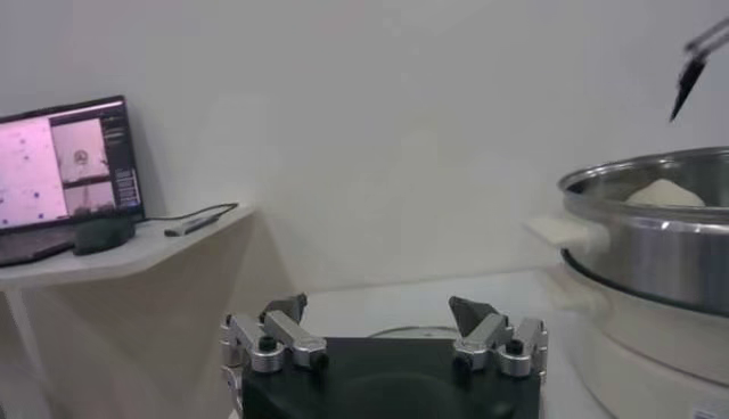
How much distance separates the camera from the spot at (575, 174)?
[1] 42.5 centimetres
[2] 20.0 centimetres
1
what depth is the spot at (571, 322) at
[1] 23.7 centimetres
[2] 51.8 centimetres
[3] 112.9 centimetres
[4] 246.4 centimetres
2
What's the as-the-crow-flies distance from the spot at (571, 322) to the spot at (72, 167)?
[1] 35.2 centimetres
[2] 21.0 centimetres
[3] 59.0 centimetres
[4] 98.7 centimetres
4
